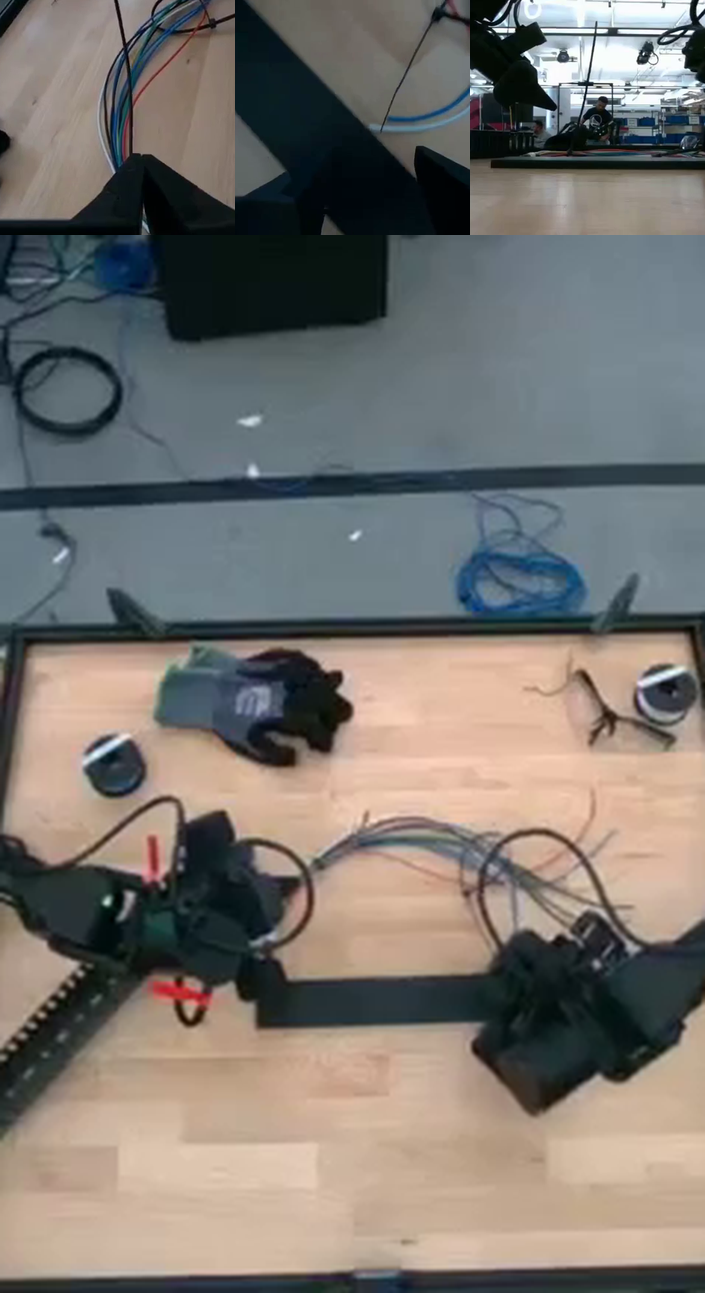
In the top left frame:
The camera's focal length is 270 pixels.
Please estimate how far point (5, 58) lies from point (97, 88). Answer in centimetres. About 19.2 centimetres apart.
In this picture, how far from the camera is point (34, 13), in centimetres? About 44.4 centimetres from the camera.
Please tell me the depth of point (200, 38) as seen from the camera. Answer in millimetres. Approximately 261 millimetres.
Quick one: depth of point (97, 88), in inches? 11.0 inches.
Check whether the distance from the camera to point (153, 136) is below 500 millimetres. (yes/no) Yes.
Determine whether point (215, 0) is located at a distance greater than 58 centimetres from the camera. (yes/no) No.
